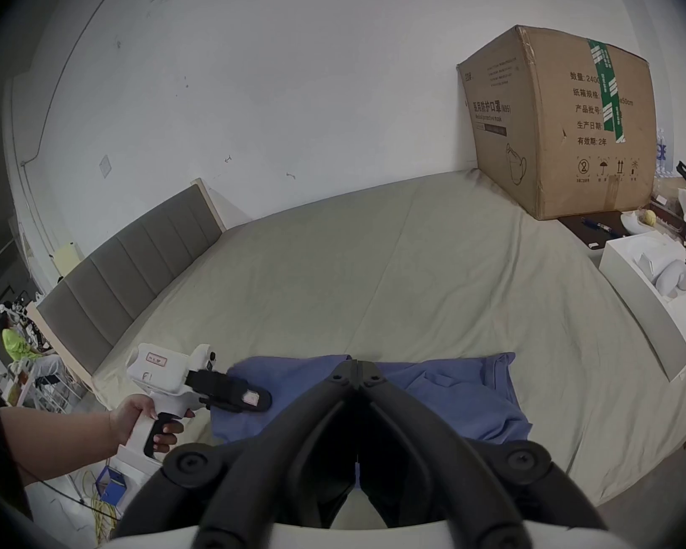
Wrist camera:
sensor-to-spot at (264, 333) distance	47.4 centimetres
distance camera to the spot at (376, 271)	52.5 centimetres
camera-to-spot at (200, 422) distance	32.6 centimetres
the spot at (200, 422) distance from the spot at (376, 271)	46.9 centimetres
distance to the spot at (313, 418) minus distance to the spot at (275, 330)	-40.6 centimetres
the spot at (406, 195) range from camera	86.4 centimetres
